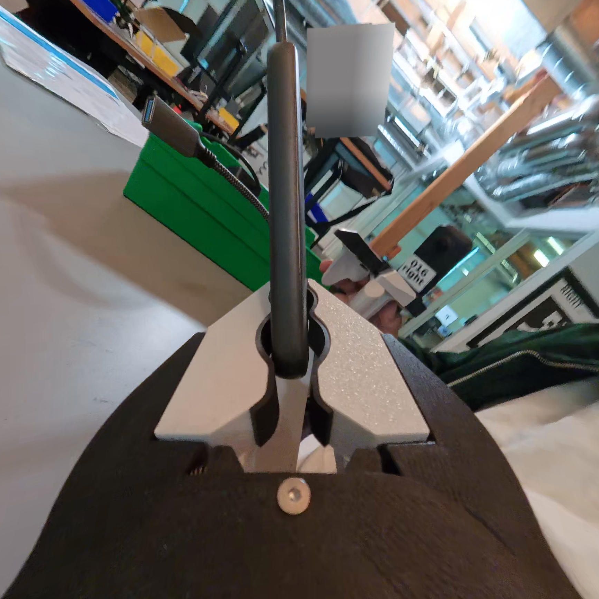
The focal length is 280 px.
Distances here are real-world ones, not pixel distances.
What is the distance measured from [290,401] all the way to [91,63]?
2837 mm

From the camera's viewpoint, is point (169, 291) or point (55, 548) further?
point (169, 291)

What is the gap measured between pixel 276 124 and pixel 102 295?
0.184m

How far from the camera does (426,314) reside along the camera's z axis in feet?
12.783

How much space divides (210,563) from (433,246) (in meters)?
0.348

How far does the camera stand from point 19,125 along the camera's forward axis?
283 millimetres

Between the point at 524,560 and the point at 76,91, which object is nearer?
the point at 524,560

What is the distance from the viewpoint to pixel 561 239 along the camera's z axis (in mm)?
3092

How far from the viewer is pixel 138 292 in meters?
0.235

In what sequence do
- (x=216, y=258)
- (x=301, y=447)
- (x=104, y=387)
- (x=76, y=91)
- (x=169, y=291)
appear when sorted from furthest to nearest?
(x=76, y=91) > (x=216, y=258) > (x=301, y=447) > (x=169, y=291) > (x=104, y=387)

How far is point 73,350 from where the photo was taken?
161 mm

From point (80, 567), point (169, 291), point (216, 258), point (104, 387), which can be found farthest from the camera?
point (216, 258)

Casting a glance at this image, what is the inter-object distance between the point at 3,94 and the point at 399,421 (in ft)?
1.587

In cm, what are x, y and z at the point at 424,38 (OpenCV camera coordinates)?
(169.3, -351.6, 385.0)

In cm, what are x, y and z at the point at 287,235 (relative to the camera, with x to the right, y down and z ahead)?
(-0.4, -2.1, 9.1)

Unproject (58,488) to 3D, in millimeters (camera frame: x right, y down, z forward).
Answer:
(-101, 80, 115)

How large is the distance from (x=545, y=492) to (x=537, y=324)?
75.4 cm

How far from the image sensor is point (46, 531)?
48mm

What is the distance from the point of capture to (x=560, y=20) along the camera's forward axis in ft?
6.052

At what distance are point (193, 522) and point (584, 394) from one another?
0.344 meters

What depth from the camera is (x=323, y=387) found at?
0.247ft

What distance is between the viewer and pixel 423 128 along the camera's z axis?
4687 millimetres

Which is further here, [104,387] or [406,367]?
[104,387]
